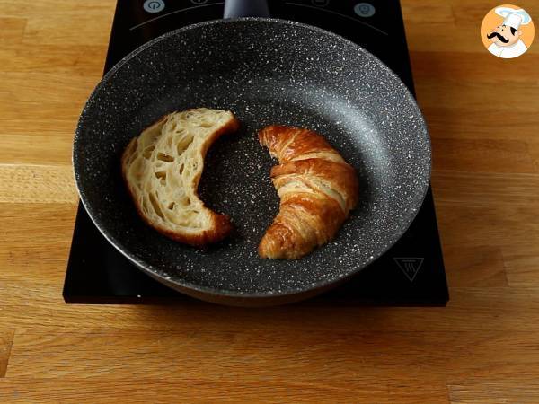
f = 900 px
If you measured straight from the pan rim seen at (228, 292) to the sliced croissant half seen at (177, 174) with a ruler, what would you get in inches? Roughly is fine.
6
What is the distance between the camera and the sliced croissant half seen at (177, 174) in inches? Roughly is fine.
30
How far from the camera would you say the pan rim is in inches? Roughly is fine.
25
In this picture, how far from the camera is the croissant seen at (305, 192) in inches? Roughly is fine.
28
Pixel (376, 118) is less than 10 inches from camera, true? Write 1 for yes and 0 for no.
0
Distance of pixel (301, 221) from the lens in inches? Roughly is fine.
28
